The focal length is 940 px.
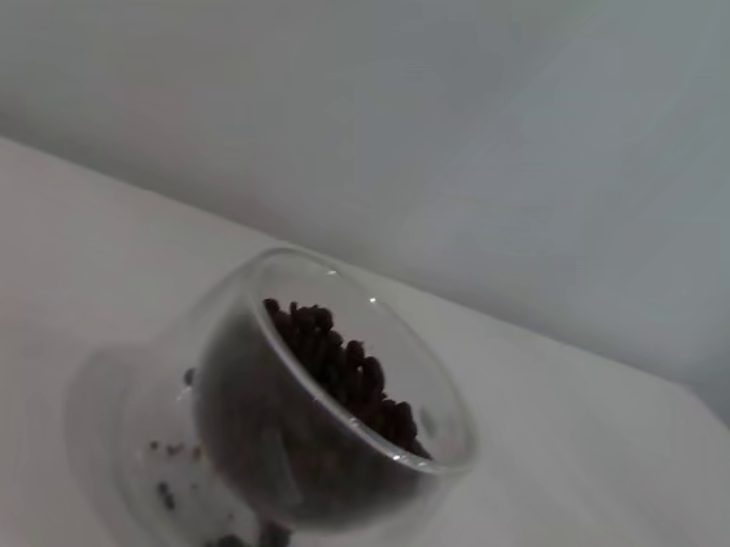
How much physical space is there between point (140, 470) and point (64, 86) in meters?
0.189

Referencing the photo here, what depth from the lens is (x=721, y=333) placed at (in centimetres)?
88.8

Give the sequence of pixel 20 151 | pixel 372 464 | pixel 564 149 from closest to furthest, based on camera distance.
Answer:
pixel 372 464 → pixel 20 151 → pixel 564 149

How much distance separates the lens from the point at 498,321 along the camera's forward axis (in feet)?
2.233

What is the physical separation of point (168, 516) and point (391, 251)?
0.328m

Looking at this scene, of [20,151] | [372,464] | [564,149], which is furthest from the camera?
[564,149]

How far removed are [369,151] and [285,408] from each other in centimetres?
29.1

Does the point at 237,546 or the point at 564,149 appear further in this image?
the point at 564,149

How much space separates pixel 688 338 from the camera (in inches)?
34.15

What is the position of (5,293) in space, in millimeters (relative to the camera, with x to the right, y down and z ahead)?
(-122, 7, 316)

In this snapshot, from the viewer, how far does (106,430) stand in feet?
0.981

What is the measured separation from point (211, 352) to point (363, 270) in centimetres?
30.5

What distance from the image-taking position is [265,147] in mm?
482

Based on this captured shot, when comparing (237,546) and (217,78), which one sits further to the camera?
(217,78)

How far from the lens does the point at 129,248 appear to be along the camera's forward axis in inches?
15.57

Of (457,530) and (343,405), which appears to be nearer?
(343,405)

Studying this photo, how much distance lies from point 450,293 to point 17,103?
34.4 centimetres

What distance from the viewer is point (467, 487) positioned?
44.7 centimetres

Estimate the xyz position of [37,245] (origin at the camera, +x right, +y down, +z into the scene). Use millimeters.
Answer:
(-123, -11, 352)

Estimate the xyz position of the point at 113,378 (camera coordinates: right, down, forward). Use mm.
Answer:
(-86, 36, 322)

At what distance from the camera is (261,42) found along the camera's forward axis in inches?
17.11

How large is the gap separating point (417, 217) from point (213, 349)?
1.056 feet

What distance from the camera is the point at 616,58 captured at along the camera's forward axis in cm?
55.0
